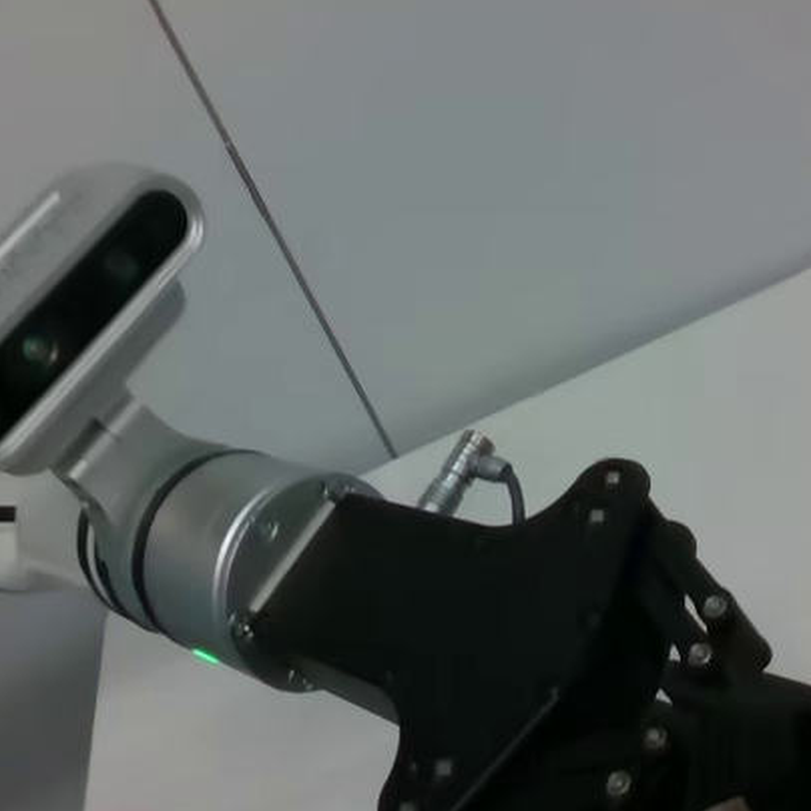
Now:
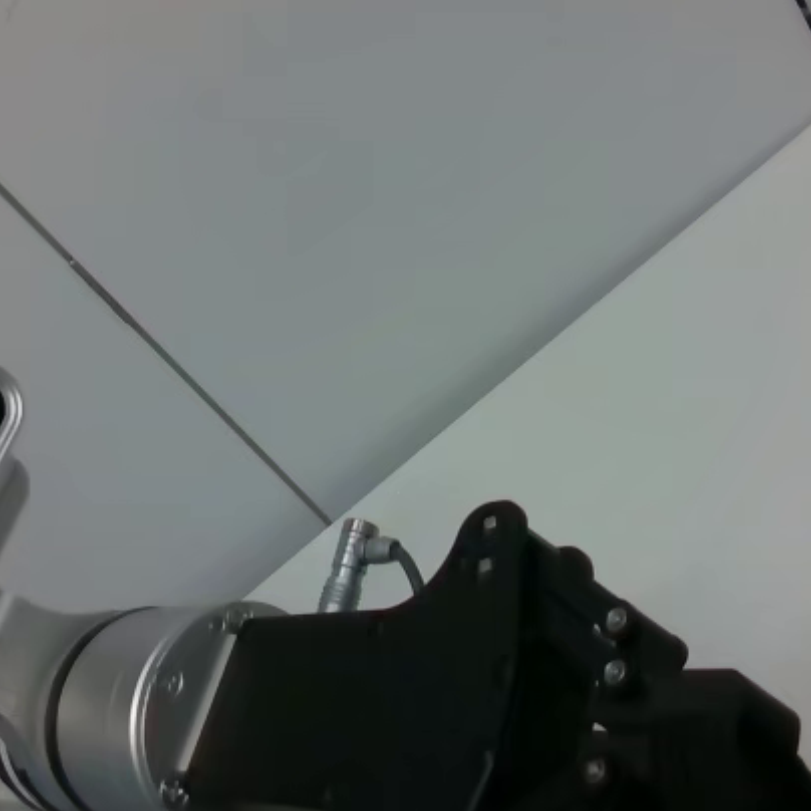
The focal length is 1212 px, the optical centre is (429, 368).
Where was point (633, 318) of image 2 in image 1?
[740, 337]
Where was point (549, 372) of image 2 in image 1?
[643, 368]
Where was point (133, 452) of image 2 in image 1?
[231, 337]
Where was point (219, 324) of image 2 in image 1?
[345, 237]
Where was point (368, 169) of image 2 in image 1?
[525, 127]
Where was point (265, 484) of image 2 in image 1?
[344, 402]
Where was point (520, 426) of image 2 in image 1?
[604, 411]
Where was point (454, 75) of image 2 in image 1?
[633, 57]
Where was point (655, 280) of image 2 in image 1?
[771, 307]
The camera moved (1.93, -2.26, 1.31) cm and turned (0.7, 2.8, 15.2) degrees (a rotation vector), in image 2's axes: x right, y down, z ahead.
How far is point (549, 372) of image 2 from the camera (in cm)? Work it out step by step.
Same point in image 1: (643, 368)
Lens distortion: small
Corrected for the turn = (643, 368) rotated by (-0.7, -2.8, -15.2) degrees = (578, 335)
Shift in y = 335 - 372 = -37 px
Pixels from centre = 335 - 368 = -33 px
Depth = (focal length * move down - pixels from centre * move ahead) / shift = (1212 * (-2.26) - (-33) * 1.31) / (-37) = (-2739.12 - (-43.23)) / (-37) = -2695.89 / (-37) = 72.9 cm
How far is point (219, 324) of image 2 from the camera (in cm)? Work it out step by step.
Same point in image 1: (345, 237)
Lens distortion: small
Corrected for the turn = (345, 237) rotated by (-0.7, -2.8, -15.2) degrees = (256, 286)
Shift in y = 286 - 324 = -38 px
Pixels from centre = 286 - 368 = -82 px
Depth = (focal length * move down - pixels from centre * move ahead) / shift = (1212 * (-2.26) - (-82) * 1.31) / (-38) = (-2739.12 - (-107.42)) / (-38) = -2631.7 / (-38) = 69.3 cm
